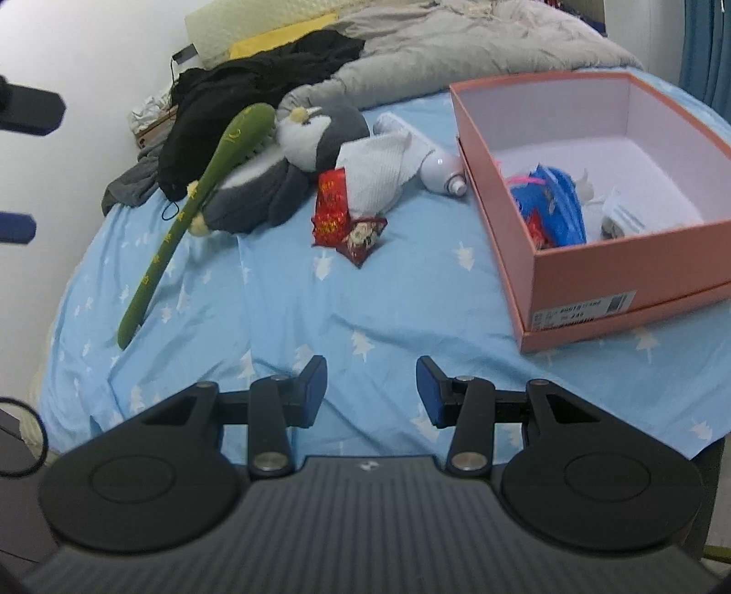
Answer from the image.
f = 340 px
Find the long green plush stick. Give the pixel, then the depth in mm. Not visible? Then just say skip.
Answer:
column 192, row 201, 447 mm
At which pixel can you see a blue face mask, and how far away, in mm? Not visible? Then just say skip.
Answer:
skip
is there a pillow here
(Y/N)
Answer:
Y.
Where in the image do you see the blue bag, and how far from the camera (in mm)? Not visible? Then just say skip.
Answer:
column 553, row 210, 292 mm
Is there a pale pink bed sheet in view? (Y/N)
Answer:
N.
